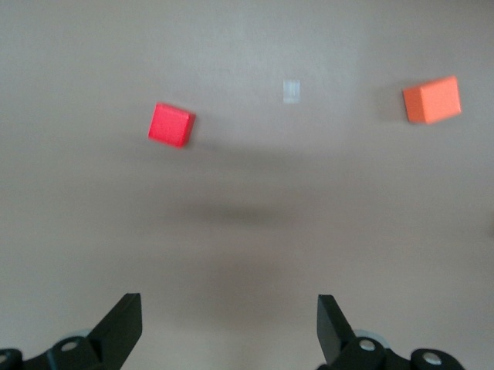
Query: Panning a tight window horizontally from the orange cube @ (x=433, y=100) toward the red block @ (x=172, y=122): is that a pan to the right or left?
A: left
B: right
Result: A
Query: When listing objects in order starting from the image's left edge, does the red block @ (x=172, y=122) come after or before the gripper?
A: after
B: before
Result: B
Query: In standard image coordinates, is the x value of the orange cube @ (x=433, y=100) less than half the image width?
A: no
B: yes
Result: A
